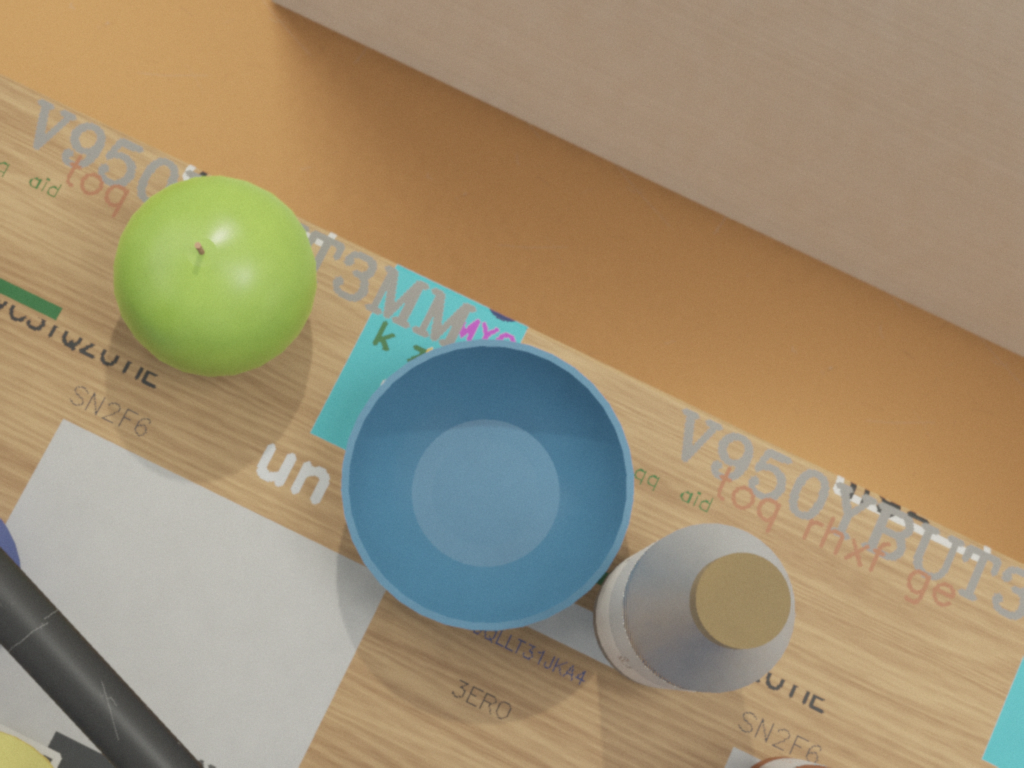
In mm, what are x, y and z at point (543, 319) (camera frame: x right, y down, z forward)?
(28, -58, 1378)

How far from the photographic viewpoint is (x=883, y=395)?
54.29 inches

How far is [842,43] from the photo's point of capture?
39.74 inches

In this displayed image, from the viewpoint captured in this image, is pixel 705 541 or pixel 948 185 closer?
pixel 705 541

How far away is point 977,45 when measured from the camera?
3.071 ft

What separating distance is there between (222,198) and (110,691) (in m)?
0.203

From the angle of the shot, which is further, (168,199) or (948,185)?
(948,185)

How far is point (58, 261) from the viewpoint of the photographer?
2.228 ft

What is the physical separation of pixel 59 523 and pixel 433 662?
17.2 cm

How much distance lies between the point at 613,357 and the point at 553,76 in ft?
0.845

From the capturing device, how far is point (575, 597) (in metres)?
0.620

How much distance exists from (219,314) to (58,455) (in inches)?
4.55

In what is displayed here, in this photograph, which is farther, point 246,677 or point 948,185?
point 948,185

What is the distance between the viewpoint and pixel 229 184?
623 mm

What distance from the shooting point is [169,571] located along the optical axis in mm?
657

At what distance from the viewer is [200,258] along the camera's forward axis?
0.603m

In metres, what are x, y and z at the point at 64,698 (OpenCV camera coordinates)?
(-0.152, 0.107, 0.518)
